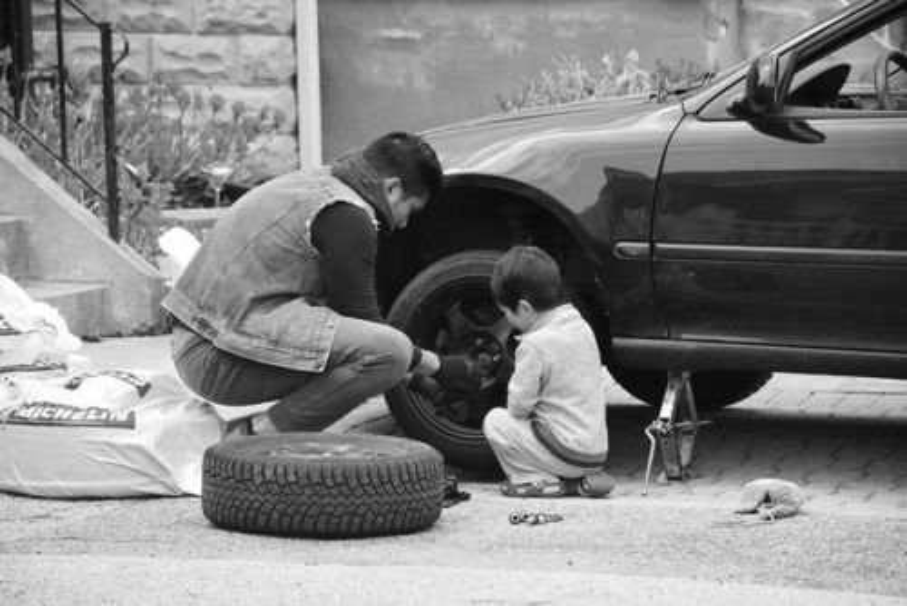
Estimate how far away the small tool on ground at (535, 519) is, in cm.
1101.9
